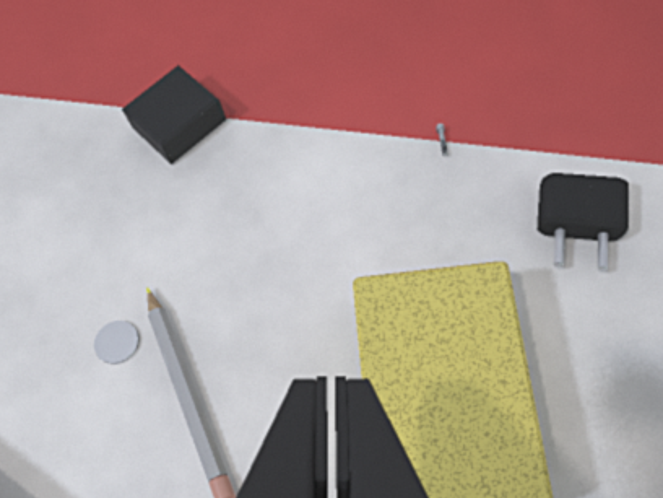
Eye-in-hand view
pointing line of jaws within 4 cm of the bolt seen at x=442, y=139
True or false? False.
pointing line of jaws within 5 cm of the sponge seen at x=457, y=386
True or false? False.
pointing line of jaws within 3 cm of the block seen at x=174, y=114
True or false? False.
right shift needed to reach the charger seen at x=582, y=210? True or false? True.
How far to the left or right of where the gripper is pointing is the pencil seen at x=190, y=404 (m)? Left: 0.062 m.
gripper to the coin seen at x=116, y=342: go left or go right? Left.
